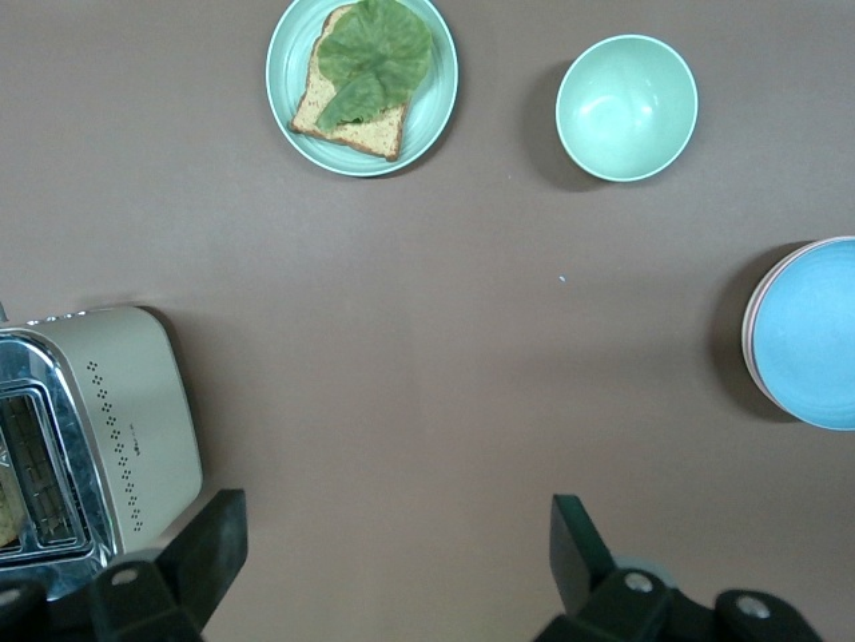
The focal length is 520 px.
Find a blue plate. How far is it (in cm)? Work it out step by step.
Position in the image: (815, 336)
Edges: (797, 250), (797, 417)
Span in pixels = 417 - 250 = 167 px
Actual span ≈ 17.8 cm
Depth = focal length × actual span / span in pixels = 520 × 17.8 / 167 = 55.4 cm
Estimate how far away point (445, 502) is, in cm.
62.4
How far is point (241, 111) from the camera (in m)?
0.562
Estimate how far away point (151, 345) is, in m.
0.559
